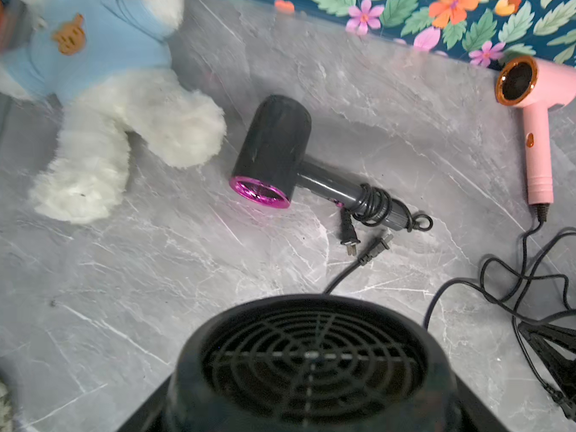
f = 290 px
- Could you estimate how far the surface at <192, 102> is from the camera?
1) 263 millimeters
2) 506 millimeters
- 1) 263 millimeters
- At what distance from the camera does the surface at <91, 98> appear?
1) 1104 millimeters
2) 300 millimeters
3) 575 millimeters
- 2) 300 millimeters
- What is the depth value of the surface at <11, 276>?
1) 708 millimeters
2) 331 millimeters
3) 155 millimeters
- 2) 331 millimeters
